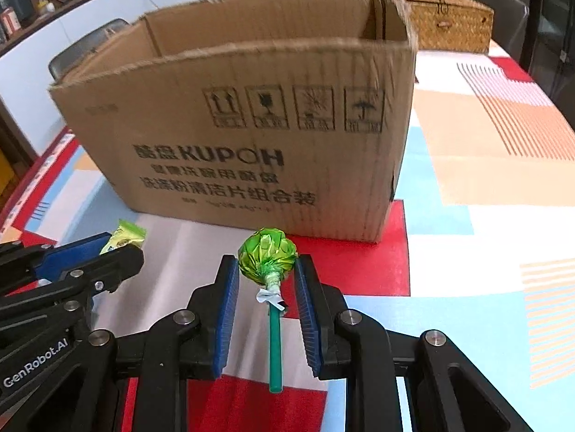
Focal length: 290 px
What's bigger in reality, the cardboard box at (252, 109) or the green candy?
cardboard box
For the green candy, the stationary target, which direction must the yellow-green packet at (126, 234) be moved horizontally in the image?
right
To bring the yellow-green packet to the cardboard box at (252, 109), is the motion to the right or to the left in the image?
right
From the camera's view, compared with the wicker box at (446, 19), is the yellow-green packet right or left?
left
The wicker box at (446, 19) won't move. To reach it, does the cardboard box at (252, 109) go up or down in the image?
up
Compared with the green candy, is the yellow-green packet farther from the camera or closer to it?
farther
